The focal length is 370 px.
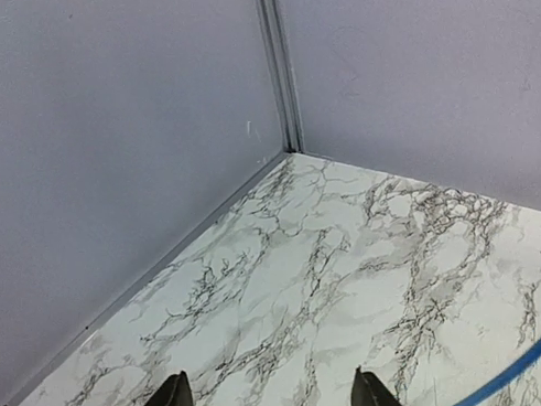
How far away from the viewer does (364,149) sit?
2.322ft

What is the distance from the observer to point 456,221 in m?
0.511

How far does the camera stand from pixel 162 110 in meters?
0.525

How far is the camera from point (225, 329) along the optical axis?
0.446m

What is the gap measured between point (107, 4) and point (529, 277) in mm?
654

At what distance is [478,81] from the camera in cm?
49.4

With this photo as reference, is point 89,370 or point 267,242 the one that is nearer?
point 89,370

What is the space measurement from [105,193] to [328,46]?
45.0cm

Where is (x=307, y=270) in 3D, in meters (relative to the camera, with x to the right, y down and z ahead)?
(0.051, 0.092, 0.498)

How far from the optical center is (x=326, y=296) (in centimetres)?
45.8

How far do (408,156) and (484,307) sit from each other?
0.337 m

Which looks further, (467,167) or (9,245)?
(467,167)

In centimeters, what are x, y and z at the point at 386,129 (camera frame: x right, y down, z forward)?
(21.3, -13.4, 65.4)

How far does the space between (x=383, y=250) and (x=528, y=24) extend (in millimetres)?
391

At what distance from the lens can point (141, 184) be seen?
0.530 meters

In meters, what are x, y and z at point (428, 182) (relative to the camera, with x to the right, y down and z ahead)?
(0.268, -0.034, 0.595)

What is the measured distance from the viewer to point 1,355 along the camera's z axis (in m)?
0.386

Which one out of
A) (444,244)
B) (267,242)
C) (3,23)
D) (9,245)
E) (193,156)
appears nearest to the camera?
(3,23)

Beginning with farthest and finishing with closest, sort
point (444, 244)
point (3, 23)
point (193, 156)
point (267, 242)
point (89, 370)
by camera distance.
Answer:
point (193, 156)
point (267, 242)
point (444, 244)
point (89, 370)
point (3, 23)

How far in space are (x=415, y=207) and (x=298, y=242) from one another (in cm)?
19.3

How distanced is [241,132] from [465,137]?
1.309ft

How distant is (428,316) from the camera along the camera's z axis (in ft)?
1.314

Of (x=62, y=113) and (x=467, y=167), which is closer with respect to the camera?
(x=62, y=113)
